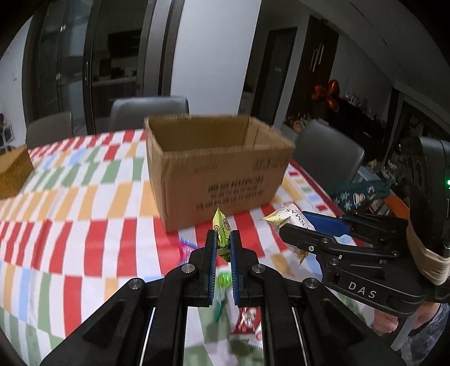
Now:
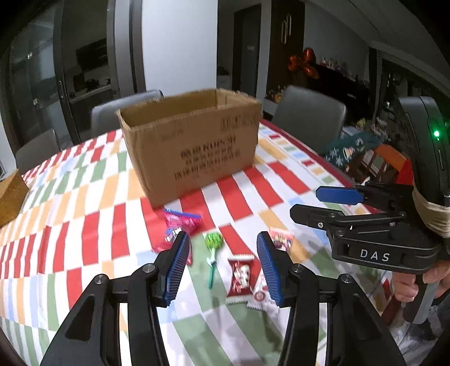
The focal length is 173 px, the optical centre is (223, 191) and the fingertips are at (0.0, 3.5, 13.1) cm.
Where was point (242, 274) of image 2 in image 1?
[249, 315]
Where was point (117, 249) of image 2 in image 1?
[123, 267]
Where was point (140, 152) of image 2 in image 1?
[168, 179]
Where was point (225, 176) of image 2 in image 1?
[243, 211]
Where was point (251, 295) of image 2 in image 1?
[252, 334]
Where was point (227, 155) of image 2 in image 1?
[251, 193]
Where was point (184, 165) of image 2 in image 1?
[208, 198]
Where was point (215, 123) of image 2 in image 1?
[248, 162]
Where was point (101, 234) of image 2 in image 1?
[107, 247]
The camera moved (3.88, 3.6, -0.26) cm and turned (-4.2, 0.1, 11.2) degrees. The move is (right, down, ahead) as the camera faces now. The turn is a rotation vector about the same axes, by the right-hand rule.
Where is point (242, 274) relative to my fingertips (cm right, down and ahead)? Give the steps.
Match in image 1: (249, 315)
Lens distortion: too large to triangulate
Depth by eye: about 19.0 cm
Right of the camera: about 2.3 cm
Down from the camera: about 9.9 cm
From the fingertips = (right, down, depth) - fingertips = (2.3, 9.9, 19.0) - (0.0, 3.5, 13.1) = (2.3, 6.4, 5.9) cm
Between the fingers? no
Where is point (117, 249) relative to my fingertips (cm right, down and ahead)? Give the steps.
Match in image 1: (123, 267)
Lens distortion: too large to triangulate
Depth by eye: about 22.5 cm
Right of the camera: about -16.7 cm
Down from the camera: about 9.0 cm
From the fingertips = (right, down, depth) - fingertips = (-16.7, 9.0, 22.5) - (0.0, 3.5, 13.1) = (-16.7, 5.5, 9.4) cm
Between the fingers? no
